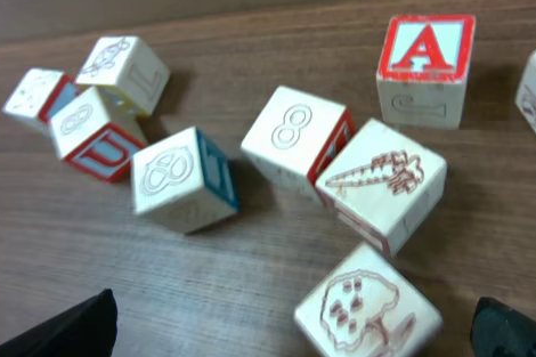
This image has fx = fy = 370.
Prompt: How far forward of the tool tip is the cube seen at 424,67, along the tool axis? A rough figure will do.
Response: The cube seen at 424,67: 0.06 meters.

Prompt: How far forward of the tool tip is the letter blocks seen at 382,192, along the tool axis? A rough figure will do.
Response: The letter blocks seen at 382,192: 0.03 meters.

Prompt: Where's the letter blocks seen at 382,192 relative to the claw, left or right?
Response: Confirmed: right.

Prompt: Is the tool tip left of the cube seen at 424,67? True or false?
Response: true

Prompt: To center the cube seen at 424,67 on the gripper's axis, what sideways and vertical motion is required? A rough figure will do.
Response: Shift 0.05 meters right and 0.05 meters up.

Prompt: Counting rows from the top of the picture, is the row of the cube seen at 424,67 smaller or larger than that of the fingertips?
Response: The row number is smaller for the cube seen at 424,67.

